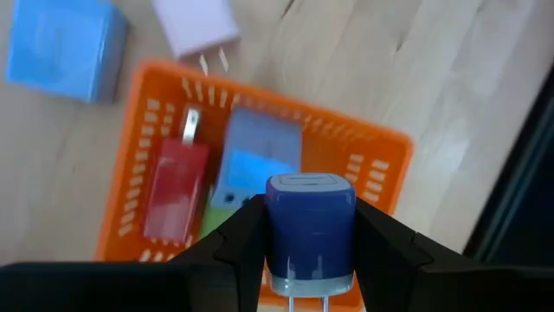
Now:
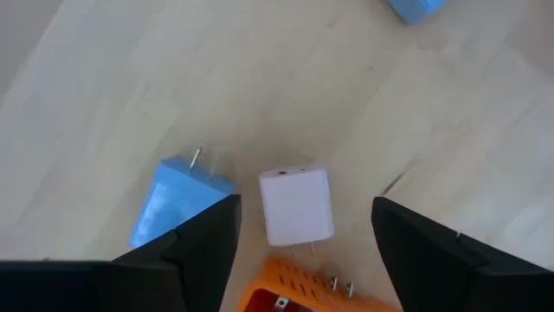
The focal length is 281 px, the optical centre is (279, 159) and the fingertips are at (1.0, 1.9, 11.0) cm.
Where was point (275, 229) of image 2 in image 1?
[179, 28]
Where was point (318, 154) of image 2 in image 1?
out of view
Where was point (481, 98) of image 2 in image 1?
out of view
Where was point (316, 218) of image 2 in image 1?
[215, 13]
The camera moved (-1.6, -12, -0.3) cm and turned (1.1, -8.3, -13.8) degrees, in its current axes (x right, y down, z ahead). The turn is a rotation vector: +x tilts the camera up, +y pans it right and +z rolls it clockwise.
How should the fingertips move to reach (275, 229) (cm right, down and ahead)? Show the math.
Match in image 1: (179, 28)
Lens distortion: small
Corrected for the turn = (179, 28) rotated by (-1.1, 8.3, 13.8) degrees = (255, 24)
Shift in y = 24 - 229 = -205 px
Pixels from centre = 24 - 159 = -135 px
Depth = (focal length * move down - pixels from centre * move ahead) / shift = (281 * (-12) - (-135) * (-0.3)) / (-205) = (-3372 - 40.5) / (-205) = -3412.5 / (-205) = 16.6 cm
Right of the camera = (x - centre x) * depth / focal length = (275 - 279) * 16.6 / 281 = -0.2 cm
Down from the camera = (y - centre y) * depth / focal length = (229 - 159) * 16.6 / 281 = 4.1 cm
Offset = (right, down, depth) - fingertips = (-0.2, 4.1, 16.6) - (1.0, 1.9, 11.0) = (-1.2, 2.2, 5.6) cm
Would closing now pinch that exact spot? no
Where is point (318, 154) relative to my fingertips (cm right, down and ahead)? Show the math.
Match in image 1: out of view, so can't triangulate
Depth ≈ 18.9 cm
Right of the camera = (x - centre x) * depth / focal length = (318 - 279) * 18.9 / 281 = 2.6 cm
Down from the camera = (y - centre y) * depth / focal length = (154 - 159) * 18.9 / 281 = -0.3 cm
Offset = (right, down, depth) - fingertips = (2.6, -0.3, 18.9) - (1.0, 1.9, 11.0) = (1.6, -2.2, 7.9) cm
Would closing now pinch that exact spot? no
